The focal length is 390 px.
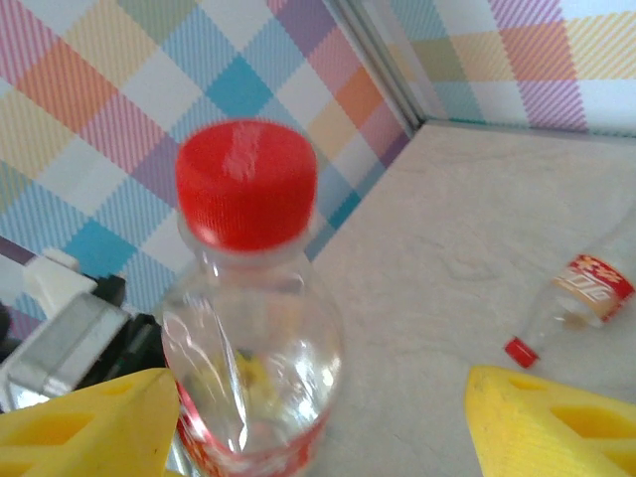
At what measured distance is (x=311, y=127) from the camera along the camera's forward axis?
2.409 ft

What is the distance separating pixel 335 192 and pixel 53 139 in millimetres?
492

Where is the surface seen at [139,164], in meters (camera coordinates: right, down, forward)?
(-0.269, -0.117, 0.603)

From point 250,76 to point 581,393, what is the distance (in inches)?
26.22

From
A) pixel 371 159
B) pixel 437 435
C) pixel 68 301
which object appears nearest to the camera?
pixel 68 301

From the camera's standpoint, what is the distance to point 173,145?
62.0 centimetres

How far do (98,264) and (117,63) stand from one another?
30.6cm

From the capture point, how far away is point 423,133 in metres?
0.772

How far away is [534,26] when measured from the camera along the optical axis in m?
0.492

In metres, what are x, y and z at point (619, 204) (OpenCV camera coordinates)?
(0.367, -0.043, 0.463)

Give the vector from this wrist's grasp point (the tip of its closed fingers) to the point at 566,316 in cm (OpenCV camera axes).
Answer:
(25.2, 4.2, 29.4)

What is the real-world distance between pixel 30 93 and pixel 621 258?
72.1 centimetres

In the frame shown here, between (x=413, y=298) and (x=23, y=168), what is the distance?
1.885ft

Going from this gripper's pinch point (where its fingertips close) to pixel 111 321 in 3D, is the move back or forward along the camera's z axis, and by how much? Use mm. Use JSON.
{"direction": "forward", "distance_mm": 67}

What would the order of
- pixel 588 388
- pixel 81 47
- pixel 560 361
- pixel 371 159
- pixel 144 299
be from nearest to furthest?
pixel 588 388, pixel 560 361, pixel 81 47, pixel 144 299, pixel 371 159

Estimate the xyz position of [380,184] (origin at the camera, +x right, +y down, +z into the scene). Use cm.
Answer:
(13.0, -10.8, 76.3)

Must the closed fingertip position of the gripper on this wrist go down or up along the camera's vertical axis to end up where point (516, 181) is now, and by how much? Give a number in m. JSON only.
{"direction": "up", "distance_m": 0.121}

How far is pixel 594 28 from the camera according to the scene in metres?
0.443

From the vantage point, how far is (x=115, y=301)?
170mm

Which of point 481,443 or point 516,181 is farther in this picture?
point 516,181

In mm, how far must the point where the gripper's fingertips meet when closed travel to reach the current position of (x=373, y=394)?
462

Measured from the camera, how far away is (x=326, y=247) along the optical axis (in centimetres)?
75.2

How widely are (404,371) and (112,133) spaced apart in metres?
0.533

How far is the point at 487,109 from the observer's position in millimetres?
676

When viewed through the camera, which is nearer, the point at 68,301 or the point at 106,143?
the point at 68,301

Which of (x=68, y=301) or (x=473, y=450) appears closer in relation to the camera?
(x=68, y=301)

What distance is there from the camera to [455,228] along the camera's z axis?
592 millimetres
